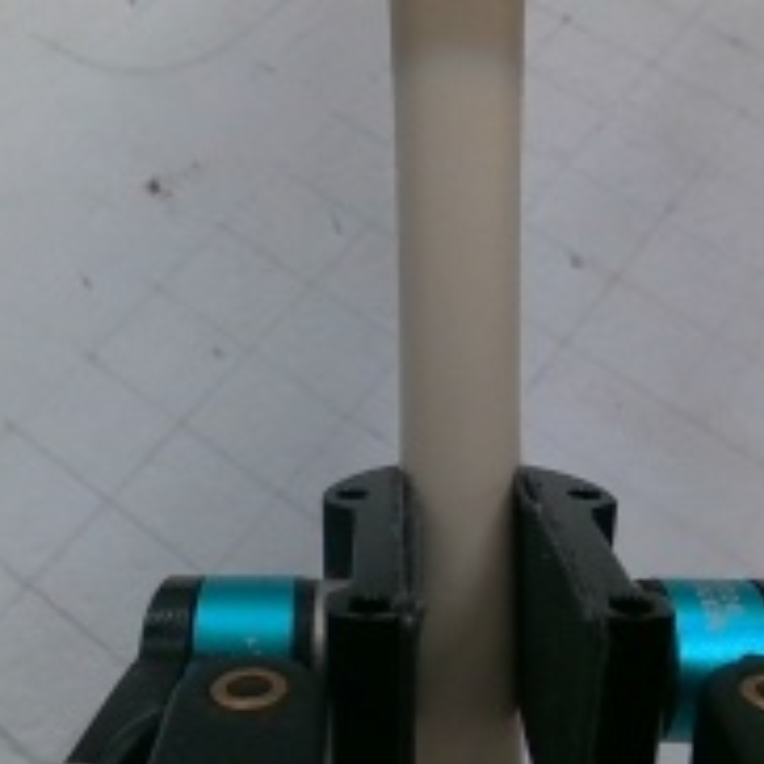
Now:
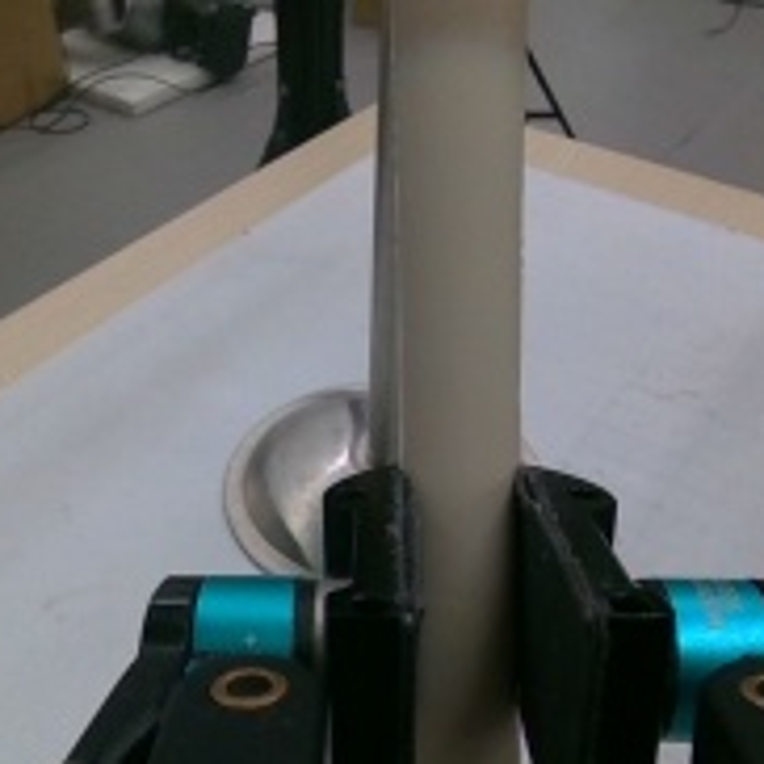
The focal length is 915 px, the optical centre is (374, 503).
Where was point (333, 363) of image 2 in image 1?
out of view
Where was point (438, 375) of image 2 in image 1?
moved
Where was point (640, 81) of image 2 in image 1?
out of view
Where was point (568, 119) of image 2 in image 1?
out of view
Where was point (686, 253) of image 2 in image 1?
out of view
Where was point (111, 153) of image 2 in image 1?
out of view
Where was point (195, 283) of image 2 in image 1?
out of view
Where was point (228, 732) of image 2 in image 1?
on the gripper
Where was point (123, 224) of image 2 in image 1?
out of view
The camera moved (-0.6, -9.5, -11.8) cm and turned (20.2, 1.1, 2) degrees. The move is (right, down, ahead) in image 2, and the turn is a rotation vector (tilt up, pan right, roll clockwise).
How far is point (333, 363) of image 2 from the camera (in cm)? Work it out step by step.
Match in image 1: out of view, so can't triangulate
Depth ~ 48.9 cm
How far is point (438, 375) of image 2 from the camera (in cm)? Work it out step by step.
Match in image 1: it moved, so can't triangulate
Depth ~ 8.9 cm
